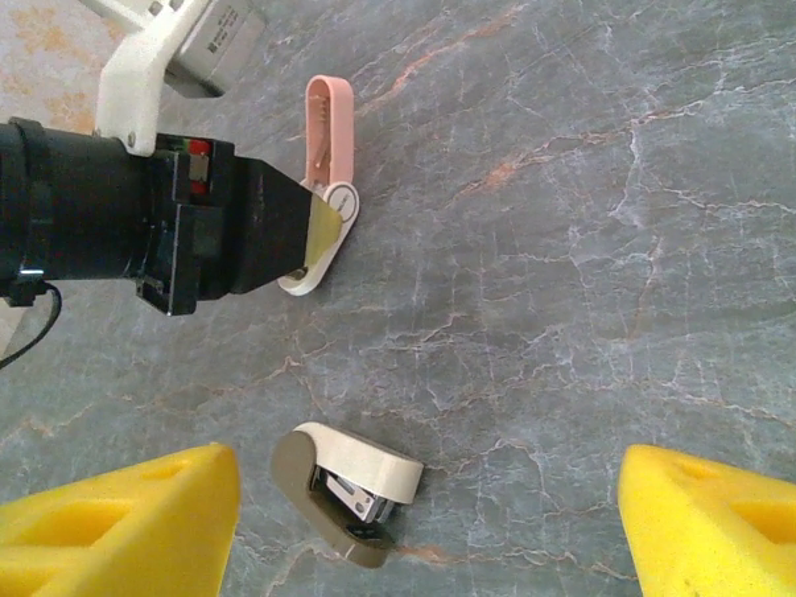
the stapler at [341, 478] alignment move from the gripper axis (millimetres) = left: 36 / down: 94
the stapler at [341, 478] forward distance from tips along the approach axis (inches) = 3.3
